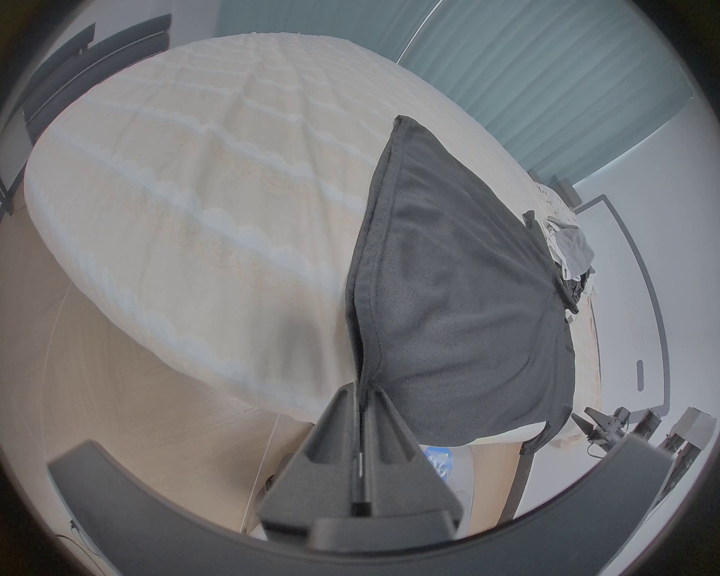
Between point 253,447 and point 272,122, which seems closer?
point 272,122

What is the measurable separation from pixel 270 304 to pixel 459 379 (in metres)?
0.159

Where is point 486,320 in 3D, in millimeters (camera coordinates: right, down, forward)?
(132, 33, 181)

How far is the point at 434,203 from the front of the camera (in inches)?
8.16

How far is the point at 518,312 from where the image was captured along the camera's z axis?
0.222 m

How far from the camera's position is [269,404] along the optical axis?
10.9 cm

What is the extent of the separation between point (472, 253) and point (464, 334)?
10.5 cm

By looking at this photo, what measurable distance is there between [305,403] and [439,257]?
167mm

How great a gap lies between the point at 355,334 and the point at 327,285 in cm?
3.7

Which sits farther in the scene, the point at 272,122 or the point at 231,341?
the point at 272,122

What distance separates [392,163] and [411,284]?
0.496ft

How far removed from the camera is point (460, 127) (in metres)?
0.499

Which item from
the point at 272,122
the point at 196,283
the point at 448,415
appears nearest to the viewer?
the point at 196,283

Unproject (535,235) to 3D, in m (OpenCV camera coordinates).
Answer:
(0.440, -0.132, 0.375)

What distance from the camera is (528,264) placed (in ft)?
0.996

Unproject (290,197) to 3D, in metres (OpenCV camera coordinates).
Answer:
(-0.054, -0.071, 0.138)

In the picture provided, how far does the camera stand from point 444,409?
136 mm

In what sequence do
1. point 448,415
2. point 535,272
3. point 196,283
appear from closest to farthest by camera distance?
point 196,283
point 448,415
point 535,272

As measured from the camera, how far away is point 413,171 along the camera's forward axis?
0.213 meters

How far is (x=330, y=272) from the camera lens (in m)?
0.134

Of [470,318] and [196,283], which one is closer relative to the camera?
[196,283]

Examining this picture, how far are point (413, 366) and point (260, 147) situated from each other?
225 millimetres

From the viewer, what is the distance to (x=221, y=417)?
36.5 cm
